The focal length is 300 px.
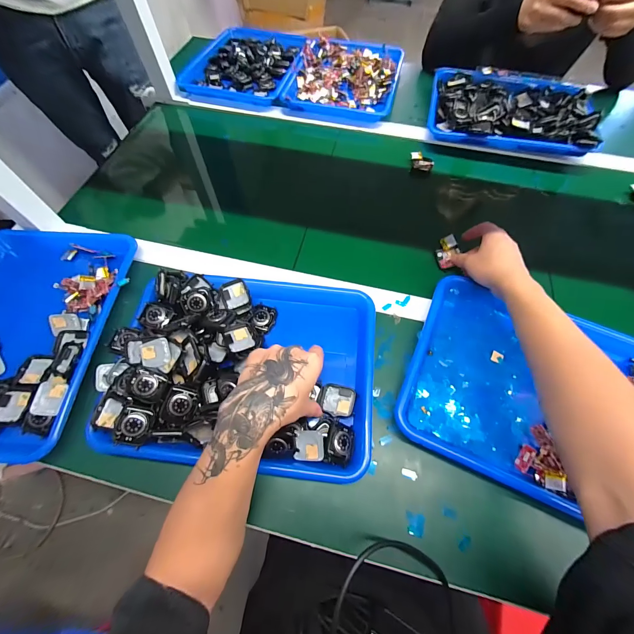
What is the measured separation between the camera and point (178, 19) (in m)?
1.431

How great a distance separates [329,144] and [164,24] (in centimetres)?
145.6

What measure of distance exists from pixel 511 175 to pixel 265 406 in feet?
2.193

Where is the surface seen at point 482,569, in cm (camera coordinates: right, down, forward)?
(17.5, 26.7, 31.9)

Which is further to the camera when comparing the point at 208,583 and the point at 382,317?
the point at 382,317

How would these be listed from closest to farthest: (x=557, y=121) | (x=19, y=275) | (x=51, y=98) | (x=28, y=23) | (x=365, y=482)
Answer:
1. (x=365, y=482)
2. (x=19, y=275)
3. (x=557, y=121)
4. (x=28, y=23)
5. (x=51, y=98)

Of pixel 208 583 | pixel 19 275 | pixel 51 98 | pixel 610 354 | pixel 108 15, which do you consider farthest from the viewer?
pixel 51 98

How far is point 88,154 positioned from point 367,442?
48.21 inches

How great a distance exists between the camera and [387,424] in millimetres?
384

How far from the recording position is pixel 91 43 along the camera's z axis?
2.374 ft

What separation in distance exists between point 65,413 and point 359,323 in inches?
15.20

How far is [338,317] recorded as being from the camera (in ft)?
1.474

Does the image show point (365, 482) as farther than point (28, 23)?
No

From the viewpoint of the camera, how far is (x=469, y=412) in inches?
15.18

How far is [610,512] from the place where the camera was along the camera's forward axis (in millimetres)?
240

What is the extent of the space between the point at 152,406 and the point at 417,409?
12.61 inches

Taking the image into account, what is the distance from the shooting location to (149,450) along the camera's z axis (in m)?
0.345

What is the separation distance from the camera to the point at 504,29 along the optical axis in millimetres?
723

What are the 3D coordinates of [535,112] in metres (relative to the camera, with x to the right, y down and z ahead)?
(0.440, -0.412, 0.608)

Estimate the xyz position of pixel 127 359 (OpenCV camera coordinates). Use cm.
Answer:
(-23.4, 5.3, 37.3)

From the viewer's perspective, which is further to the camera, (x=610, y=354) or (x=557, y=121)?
(x=557, y=121)

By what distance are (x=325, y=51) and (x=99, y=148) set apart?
0.770 metres

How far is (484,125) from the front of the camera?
0.592 m
